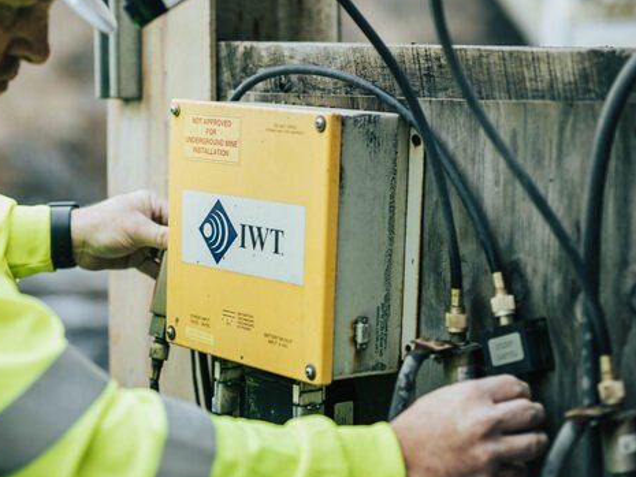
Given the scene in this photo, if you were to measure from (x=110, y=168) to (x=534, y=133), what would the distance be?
1009 mm

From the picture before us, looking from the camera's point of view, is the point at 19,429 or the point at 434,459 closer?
the point at 19,429

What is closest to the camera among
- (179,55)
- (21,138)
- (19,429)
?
(19,429)

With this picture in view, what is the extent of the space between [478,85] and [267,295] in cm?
41

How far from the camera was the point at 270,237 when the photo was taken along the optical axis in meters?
1.63

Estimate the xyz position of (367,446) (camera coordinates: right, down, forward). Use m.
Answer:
(0.05, 0.23, 1.31)

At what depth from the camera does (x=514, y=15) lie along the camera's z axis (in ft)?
50.6

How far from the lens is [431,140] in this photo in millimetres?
1568

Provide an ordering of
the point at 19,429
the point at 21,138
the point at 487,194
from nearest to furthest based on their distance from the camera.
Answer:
the point at 19,429 < the point at 487,194 < the point at 21,138

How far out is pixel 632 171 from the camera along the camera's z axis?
139 centimetres

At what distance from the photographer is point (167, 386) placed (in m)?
2.18

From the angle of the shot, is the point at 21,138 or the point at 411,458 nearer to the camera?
the point at 411,458

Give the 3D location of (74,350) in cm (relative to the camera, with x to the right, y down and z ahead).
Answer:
(-25, 12, 121)

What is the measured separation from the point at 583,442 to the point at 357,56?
648 millimetres

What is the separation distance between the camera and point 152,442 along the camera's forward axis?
119 cm

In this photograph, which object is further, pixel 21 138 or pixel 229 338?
pixel 21 138

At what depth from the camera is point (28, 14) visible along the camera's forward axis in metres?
1.41

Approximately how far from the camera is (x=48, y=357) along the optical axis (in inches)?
45.5

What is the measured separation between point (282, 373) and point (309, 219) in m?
0.22

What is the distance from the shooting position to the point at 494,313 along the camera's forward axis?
1.53 metres

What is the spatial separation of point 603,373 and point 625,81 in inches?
13.1

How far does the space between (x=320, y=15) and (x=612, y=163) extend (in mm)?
917

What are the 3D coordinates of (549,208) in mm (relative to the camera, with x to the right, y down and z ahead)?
(262, -35, 1354)
